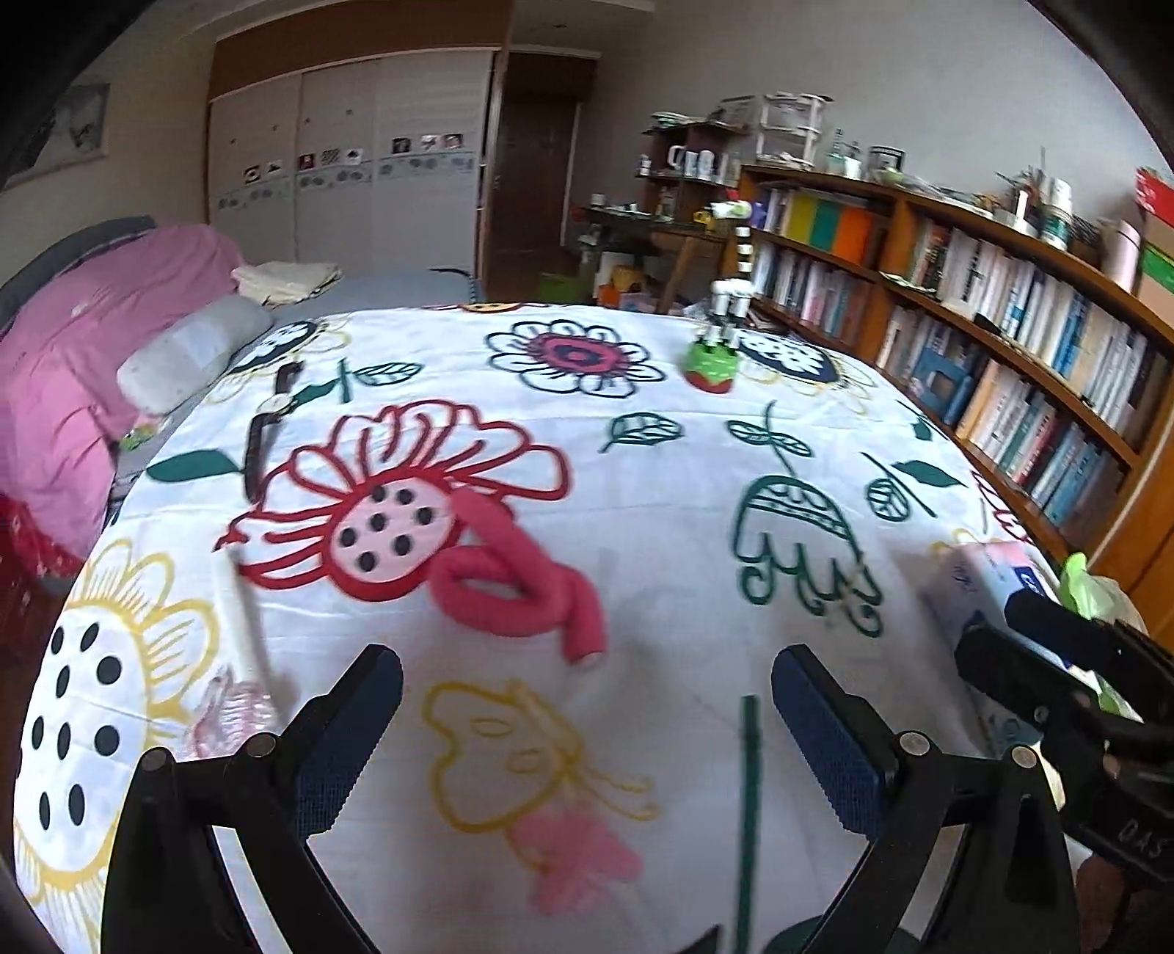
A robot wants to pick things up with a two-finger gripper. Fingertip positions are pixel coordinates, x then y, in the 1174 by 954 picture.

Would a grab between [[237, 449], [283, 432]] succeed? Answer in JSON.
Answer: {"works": true}

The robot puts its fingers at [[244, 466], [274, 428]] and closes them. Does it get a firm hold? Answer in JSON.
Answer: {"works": false, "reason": "too_narrow"}

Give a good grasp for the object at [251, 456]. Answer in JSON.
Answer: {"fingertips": [[238, 451], [280, 440]]}

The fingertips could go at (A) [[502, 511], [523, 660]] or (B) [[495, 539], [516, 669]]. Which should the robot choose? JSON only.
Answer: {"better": "A", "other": "finger_hits_object"}

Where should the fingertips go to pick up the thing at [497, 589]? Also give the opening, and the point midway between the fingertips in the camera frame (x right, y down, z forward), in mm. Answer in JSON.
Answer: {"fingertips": [[451, 652], [550, 551]], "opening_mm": 66, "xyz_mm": [-36, 33, 182]}

